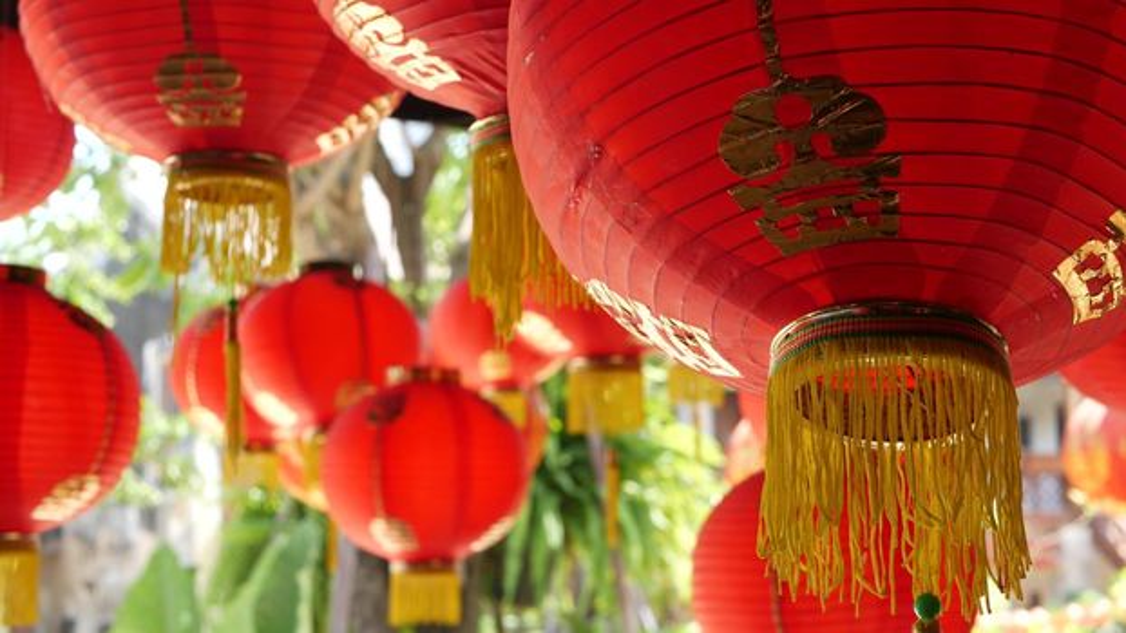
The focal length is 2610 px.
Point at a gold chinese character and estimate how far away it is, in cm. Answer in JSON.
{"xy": [200, 91], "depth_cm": 284.4}
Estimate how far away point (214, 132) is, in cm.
289.4
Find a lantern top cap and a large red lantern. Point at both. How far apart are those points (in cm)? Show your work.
Lantern top cap: pixel (422, 375), depth: about 436.1 cm
Large red lantern: pixel (424, 487), depth: about 417.1 cm
Offset in the image plane: about 17.6 cm
Depth offset = 436.1 - 417.1 = 19.0 cm
Straight-line distance = sqrt(offset in the image plane^2 + depth offset^2) = sqrt(17.6^2 + 19.0^2) = 25.9 cm
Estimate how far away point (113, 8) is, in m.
2.797
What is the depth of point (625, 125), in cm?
203.8
